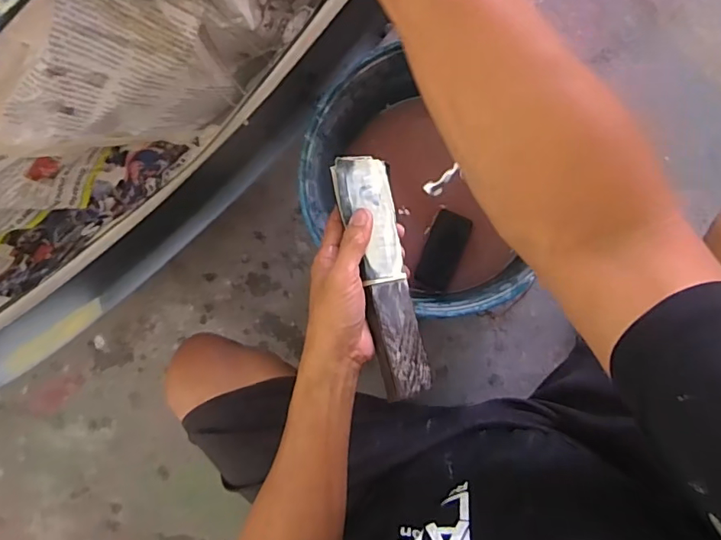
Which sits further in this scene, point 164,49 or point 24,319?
point 24,319

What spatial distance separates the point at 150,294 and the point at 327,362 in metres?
0.588

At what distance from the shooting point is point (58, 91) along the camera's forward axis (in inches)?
12.70

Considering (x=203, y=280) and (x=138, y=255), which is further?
(x=203, y=280)

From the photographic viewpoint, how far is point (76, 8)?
30.4 cm

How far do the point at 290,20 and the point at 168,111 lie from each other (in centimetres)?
14.4

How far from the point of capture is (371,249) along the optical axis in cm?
47.7

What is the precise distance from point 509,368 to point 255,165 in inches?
20.59

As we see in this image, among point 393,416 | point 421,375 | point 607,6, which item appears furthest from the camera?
point 607,6

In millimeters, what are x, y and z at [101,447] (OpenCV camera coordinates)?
(-472, 325, 973)

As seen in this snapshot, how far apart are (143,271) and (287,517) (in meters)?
0.445

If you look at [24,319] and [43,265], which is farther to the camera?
[24,319]

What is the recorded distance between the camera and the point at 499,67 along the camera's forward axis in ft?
0.798

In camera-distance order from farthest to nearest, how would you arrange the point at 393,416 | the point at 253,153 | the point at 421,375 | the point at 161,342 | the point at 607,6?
the point at 161,342
the point at 607,6
the point at 253,153
the point at 393,416
the point at 421,375

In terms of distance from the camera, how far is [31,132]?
0.336 metres

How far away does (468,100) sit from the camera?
256mm

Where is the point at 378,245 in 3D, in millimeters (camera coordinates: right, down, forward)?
(17, -23, 481)

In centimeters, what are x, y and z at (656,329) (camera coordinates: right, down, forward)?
(12.7, 2.6, 21.9)

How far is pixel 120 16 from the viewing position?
33.0 centimetres

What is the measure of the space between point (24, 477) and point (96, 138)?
35.20 inches

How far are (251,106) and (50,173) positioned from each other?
1.104 ft

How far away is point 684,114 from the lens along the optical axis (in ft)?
2.701

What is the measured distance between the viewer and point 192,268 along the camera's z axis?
922 mm
